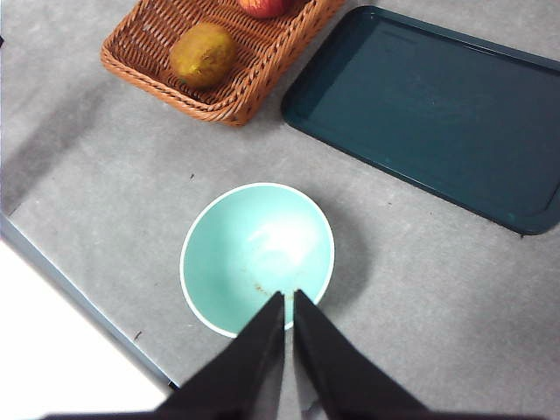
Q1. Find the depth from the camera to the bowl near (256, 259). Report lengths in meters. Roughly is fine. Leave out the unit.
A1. 0.35

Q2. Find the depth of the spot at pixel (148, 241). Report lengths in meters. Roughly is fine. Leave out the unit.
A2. 0.38

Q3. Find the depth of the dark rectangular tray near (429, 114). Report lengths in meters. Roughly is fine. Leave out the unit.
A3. 0.36

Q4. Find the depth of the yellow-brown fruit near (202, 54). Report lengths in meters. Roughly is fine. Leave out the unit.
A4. 0.39

